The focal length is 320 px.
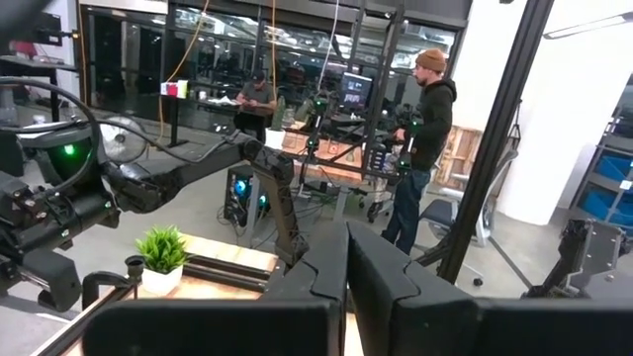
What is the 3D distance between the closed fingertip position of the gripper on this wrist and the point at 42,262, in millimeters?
373

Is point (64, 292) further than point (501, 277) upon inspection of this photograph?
No

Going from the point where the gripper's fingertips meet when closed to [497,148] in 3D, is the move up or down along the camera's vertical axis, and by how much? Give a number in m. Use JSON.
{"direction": "up", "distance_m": 0.083}

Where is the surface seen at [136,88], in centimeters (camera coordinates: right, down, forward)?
(-254.7, -129.7, 445.7)

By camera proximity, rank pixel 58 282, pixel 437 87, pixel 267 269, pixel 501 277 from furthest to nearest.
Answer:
1. pixel 501 277
2. pixel 437 87
3. pixel 267 269
4. pixel 58 282

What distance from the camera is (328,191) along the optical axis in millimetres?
3392

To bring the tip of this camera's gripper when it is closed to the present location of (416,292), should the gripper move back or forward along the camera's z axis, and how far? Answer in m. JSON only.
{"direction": "back", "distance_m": 0.050}

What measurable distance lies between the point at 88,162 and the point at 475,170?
672mm

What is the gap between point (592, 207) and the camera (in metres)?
3.65

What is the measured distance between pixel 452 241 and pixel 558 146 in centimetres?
377.2

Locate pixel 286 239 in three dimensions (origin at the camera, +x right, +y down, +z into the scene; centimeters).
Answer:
(-7.5, 13.8, 75.0)

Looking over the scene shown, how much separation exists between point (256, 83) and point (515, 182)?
3323 millimetres

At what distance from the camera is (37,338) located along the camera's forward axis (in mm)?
1494

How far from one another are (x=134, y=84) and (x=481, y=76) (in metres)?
4.68

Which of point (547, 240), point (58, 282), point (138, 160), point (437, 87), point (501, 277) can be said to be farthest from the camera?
point (547, 240)

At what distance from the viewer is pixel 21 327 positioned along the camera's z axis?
5.038 feet

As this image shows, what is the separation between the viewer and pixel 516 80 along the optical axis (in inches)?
22.99

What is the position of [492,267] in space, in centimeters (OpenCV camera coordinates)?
(155.9, 77.8, 285.9)

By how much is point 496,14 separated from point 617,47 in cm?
127.5

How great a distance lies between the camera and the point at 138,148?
3.44 meters

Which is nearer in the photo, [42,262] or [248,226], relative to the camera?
[42,262]

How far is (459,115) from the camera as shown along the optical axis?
4292 mm

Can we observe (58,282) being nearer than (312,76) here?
Yes

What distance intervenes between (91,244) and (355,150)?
1.99 meters

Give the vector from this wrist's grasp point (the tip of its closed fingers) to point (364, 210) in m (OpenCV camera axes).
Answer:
(0.492, 0.301, 3.409)

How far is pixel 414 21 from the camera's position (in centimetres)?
408.6

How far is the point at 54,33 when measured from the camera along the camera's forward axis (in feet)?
10.14
